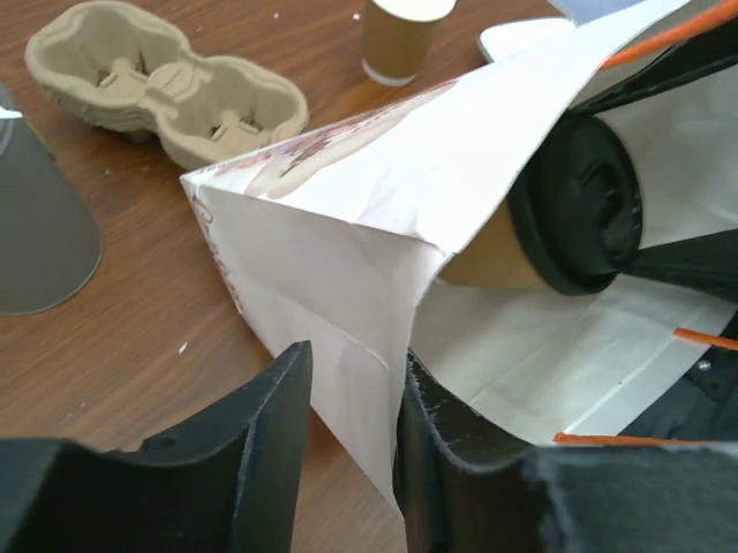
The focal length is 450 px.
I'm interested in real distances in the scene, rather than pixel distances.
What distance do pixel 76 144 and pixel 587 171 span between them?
0.410 metres

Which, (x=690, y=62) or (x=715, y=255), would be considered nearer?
(x=690, y=62)

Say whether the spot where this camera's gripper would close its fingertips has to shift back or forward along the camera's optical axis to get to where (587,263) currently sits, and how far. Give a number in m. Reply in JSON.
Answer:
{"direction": "forward", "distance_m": 0.038}

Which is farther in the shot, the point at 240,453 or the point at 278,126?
the point at 278,126

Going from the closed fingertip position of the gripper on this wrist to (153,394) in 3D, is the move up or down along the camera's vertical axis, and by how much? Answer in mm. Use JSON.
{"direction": "down", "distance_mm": 58}

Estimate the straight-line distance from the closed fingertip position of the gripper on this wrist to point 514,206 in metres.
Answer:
0.089

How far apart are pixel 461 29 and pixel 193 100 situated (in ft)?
1.184

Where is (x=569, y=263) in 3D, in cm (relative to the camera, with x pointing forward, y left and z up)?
(18.8, -8.1, 0.7)

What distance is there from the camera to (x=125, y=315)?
0.338 meters

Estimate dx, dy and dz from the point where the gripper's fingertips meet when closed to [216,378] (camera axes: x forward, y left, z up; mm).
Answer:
(185, 111, -49)

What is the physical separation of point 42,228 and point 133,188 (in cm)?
11.5

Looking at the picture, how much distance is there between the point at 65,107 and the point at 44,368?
0.201 meters

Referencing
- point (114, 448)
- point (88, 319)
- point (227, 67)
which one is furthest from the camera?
point (227, 67)

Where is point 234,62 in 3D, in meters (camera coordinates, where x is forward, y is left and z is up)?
(0.374, 0.119, 0.182)

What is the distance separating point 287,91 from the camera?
373mm

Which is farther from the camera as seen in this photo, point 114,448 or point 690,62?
point 114,448

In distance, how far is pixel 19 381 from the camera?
1.005 ft

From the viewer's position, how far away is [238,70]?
1.224 feet

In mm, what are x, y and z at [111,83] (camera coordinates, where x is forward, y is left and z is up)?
(389, 232, 172)

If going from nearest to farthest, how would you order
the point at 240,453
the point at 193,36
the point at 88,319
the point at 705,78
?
the point at 240,453 < the point at 705,78 < the point at 88,319 < the point at 193,36

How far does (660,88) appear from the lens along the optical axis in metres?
0.155

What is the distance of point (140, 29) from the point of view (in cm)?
37.4

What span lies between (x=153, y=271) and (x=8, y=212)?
11.6cm

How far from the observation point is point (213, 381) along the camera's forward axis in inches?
13.05

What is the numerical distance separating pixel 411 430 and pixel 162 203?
14.38 inches

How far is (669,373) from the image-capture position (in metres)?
0.191

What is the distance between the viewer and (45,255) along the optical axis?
29.1 centimetres
